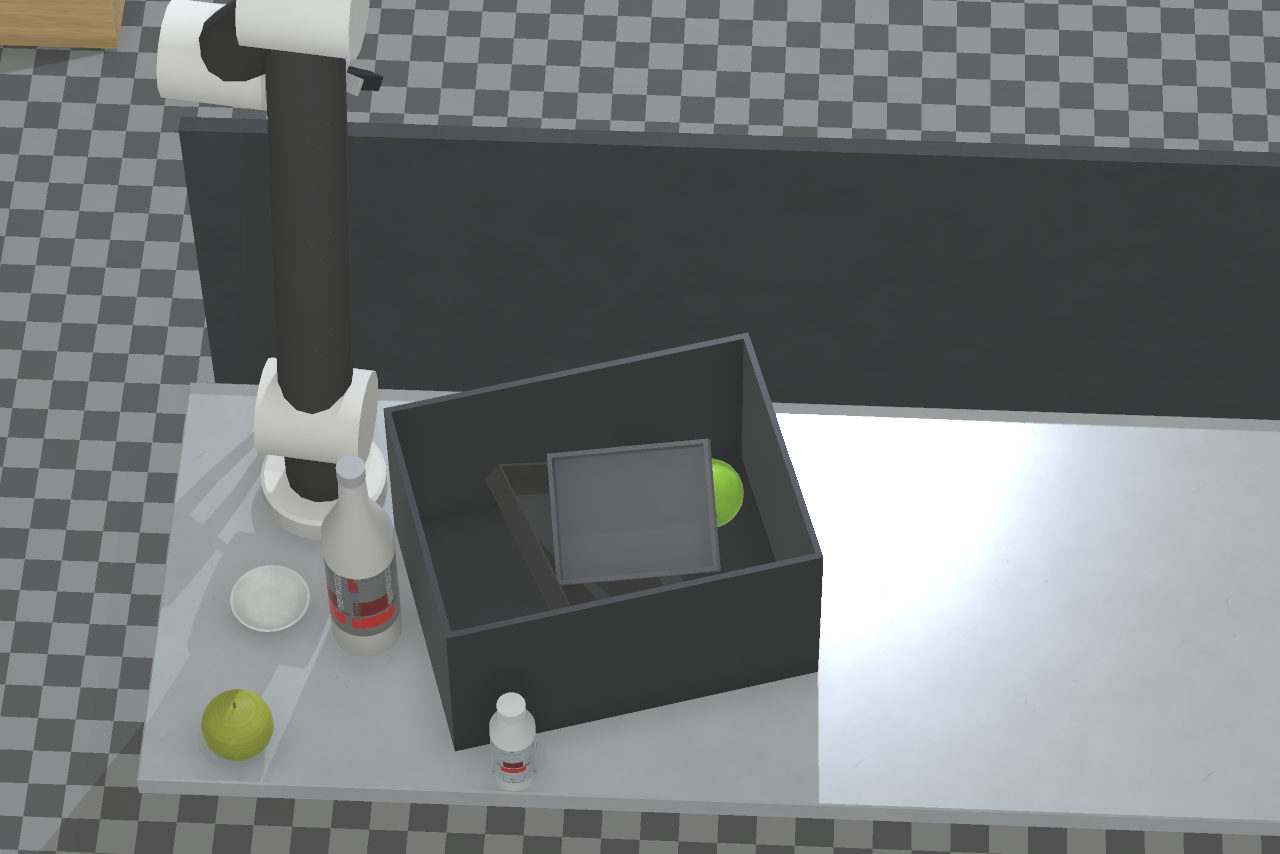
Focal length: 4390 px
Input: Give the depth of the spot at (548,519) relative to the camera.
Output: 466 centimetres.
Input: At what distance from the camera does the bowl near (270,598) appear?
Output: 477 centimetres.
Input: Along the viewing direction, how far away is the tray near (633,512)?
Output: 459 centimetres from the camera.
Input: How far does the camera sit from the spot at (89,491)?
Output: I'd estimate 574 centimetres.
Input: What's the depth to the bottle near (360,566)?
Output: Roughly 459 centimetres from the viewpoint.
